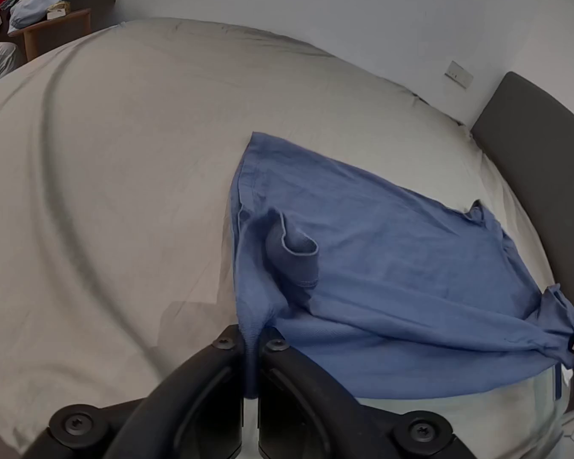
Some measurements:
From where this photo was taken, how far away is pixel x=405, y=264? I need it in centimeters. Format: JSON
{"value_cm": 26.6}

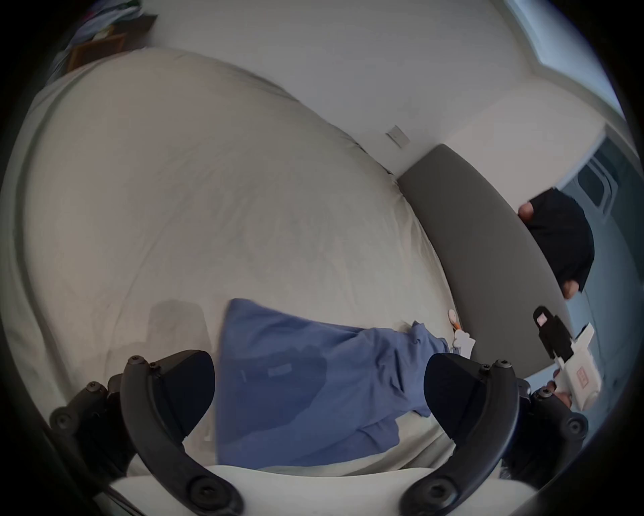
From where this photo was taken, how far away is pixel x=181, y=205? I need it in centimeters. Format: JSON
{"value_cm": 17.9}

